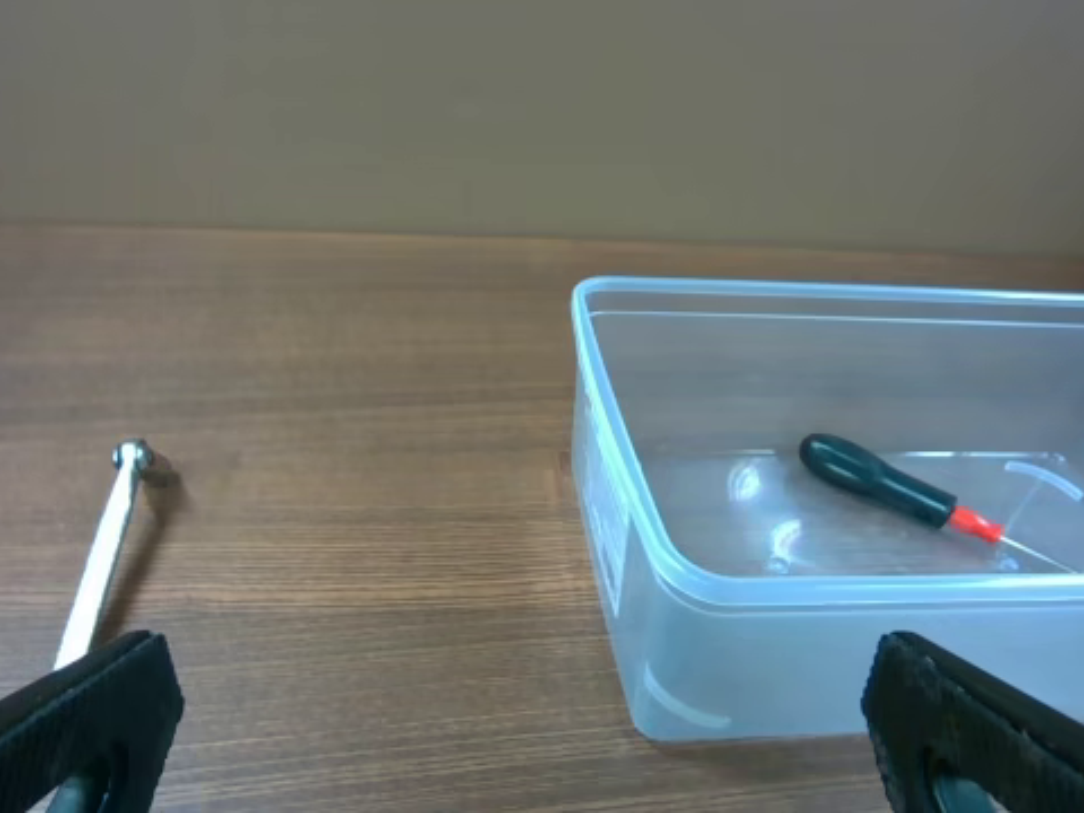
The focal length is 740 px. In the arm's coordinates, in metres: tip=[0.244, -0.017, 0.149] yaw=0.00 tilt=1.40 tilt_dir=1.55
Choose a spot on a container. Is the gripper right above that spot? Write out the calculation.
Container: at (1055, 403)
Going straight down, the gripper lands: below the picture
Offset right in the picture ≈ 0.298 m
Offset up in the picture ≈ 0.263 m
Picture right, in the arm's axes = (cos(yaw), sin(yaw)) = (cos(0.00), sin(0.00)) = (1.000, 0.000)
Picture up, in the arm's axes = (-sin(yaw), cos(yaw)) = (0.000, 1.000)
Move = offset right × picture right + offset up × picture up = 0.298 × (1.000, 0.000) + 0.263 × (0.000, 1.000) = (0.298, 0.263) m
Goal = tip + move = (0.244, -0.017) + (0.298, 0.263) = (0.542, 0.246) m
Length of the move = √(0.298² + 0.263²) = 0.397 m
Lined up (within 0.02 m)? 0.397 ≥ 0.02, so no
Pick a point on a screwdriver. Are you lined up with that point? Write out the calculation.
Screwdriver: at (838, 461)
Going straight down, the gripper lands: below the picture
Offset right in the picture ≈ 0.172 m
Offset up in the picture ≈ 0.228 m
Picture right, in the arm's axes = (cos(yaw), sin(yaw)) = (cos(0.00), sin(0.00)) = (1.000, 0.000)
Picture up, in the arm's axes = (-sin(yaw), cos(yaw)) = (0.000, 1.000)
Move = offset right × picture right + offset up × picture up = 0.172 × (1.000, 0.000) + 0.228 × (0.000, 1.000) = (0.172, 0.228) m
Goal = tip + move = (0.244, -0.017) + (0.172, 0.228) = (0.416, 0.211) m
Length of the move = √(0.172² + 0.228²) = 0.286 m
Lined up (within 0.02 m)? 0.286 ≥ 0.02, so no
